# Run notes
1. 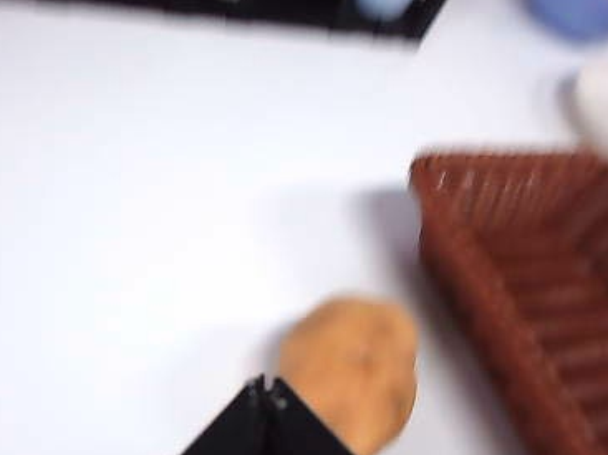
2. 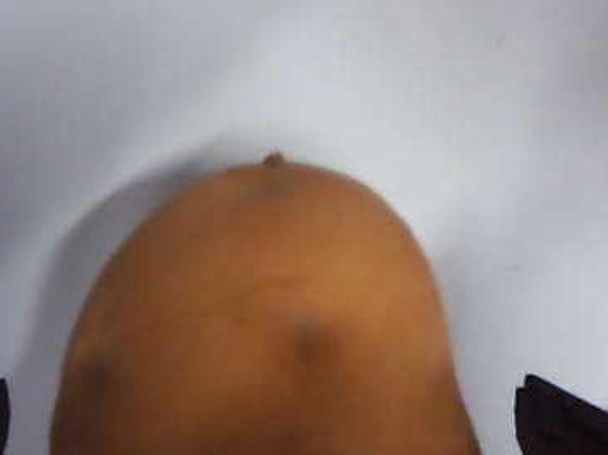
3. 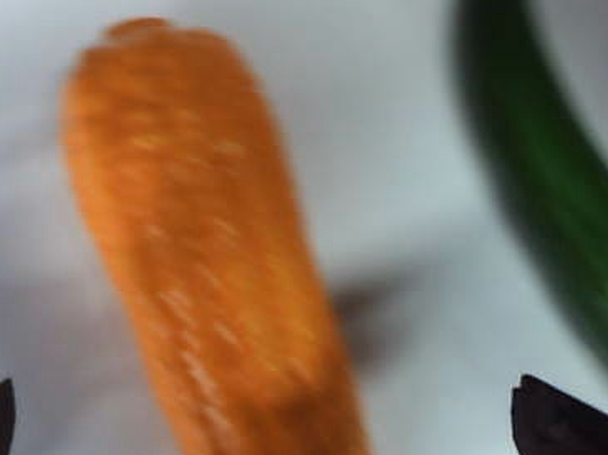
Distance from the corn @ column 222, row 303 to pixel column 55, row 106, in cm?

8.7

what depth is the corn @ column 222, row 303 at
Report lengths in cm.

14.4

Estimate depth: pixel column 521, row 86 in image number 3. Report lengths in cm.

18.5

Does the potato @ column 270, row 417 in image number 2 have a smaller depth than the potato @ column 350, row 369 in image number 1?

yes

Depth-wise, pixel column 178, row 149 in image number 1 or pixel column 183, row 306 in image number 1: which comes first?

pixel column 183, row 306 in image number 1

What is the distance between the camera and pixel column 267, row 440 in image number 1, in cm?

10.9

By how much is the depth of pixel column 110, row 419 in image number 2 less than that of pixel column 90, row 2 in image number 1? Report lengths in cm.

41.7

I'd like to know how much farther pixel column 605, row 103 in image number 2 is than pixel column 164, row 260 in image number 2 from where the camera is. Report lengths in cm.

6.5

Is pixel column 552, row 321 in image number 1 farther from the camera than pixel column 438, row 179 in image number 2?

yes

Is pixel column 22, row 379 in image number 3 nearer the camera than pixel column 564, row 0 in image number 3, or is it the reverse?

pixel column 22, row 379 in image number 3

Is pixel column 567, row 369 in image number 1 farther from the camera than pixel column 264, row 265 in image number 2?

yes

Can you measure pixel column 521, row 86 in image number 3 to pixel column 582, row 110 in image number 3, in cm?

3.7

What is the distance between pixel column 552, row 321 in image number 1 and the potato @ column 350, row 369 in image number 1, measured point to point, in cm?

18.7

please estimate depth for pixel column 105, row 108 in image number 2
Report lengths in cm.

16.4

